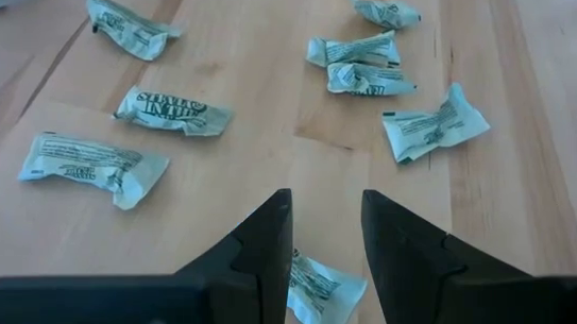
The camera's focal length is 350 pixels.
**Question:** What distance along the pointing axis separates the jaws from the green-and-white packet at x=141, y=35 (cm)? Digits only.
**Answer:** 10.2

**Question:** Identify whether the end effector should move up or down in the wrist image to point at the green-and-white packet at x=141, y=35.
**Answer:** up

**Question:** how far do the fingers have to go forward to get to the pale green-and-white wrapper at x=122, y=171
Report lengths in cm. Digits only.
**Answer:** 4.2

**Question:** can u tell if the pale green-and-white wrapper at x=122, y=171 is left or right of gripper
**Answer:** left

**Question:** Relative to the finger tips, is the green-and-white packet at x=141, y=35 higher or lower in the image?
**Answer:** higher

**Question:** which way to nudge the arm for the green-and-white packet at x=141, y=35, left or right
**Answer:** left

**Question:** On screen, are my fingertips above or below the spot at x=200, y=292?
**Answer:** above

